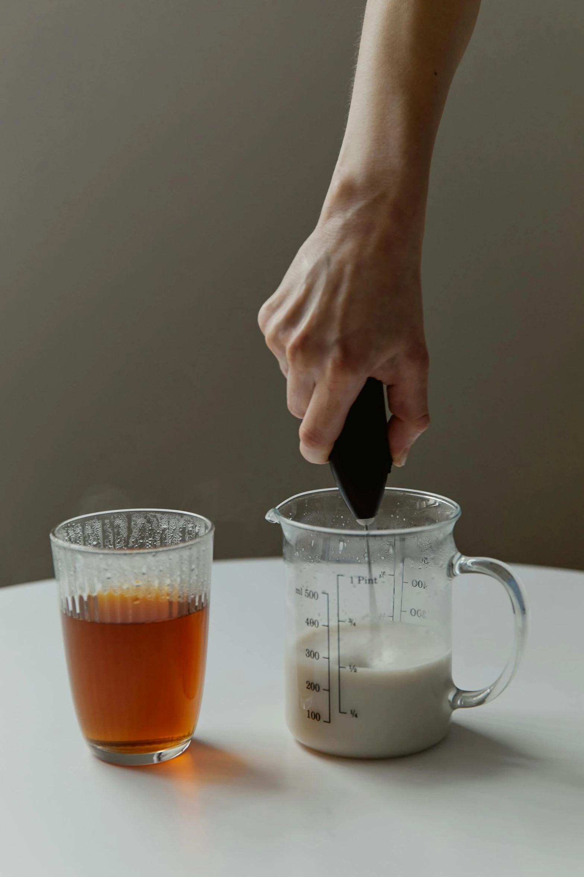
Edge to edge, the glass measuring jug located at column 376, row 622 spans 14.0 centimeters.
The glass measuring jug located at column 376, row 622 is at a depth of 70.9 centimeters.
